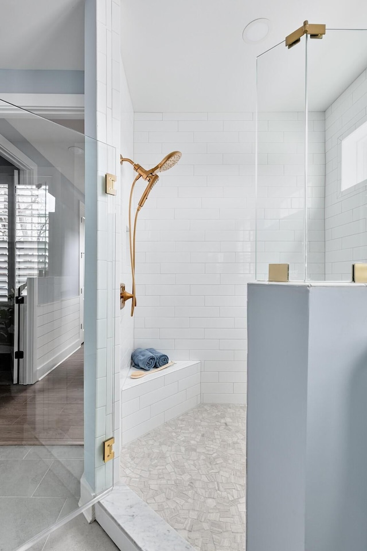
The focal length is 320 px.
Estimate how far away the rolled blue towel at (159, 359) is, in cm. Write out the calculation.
Edge pixels: (152, 348), (160, 367)
Real span across the line of sight ≈ 16.4 cm
Span in the image = √((160 - 152)² + (367 - 348)²) = 21 px
Depth = focal length × real span / span in the image = 320 × 16.4 / 21 = 249.9 cm
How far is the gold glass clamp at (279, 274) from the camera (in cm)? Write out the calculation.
Edge pixels: (268, 273), (289, 272)
Real span across the line of sight ≈ 5.6 cm
Span in the image = √((289 - 268)² + (273 - 272)²) = 21 px
Depth = focal length × real span / span in the image = 320 × 5.6 / 21 = 85.3 cm
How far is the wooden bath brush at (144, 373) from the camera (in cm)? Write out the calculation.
Edge pixels: (129, 376), (173, 364)
Real span across the line of sight ≈ 31.9 cm
Span in the image = √((173 - 129)² + (376 - 364)²) = 46 px
Depth = focal length × real span / span in the image = 320 × 31.9 / 46 = 221.9 cm
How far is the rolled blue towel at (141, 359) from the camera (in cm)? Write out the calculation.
Edge pixels: (131, 359), (155, 359)
Real span across the line of sight ≈ 18.6 cm
Span in the image = 155 - 131 = 24 px
Depth = focal length × real span / span in the image = 320 × 18.6 / 24 = 248.0 cm
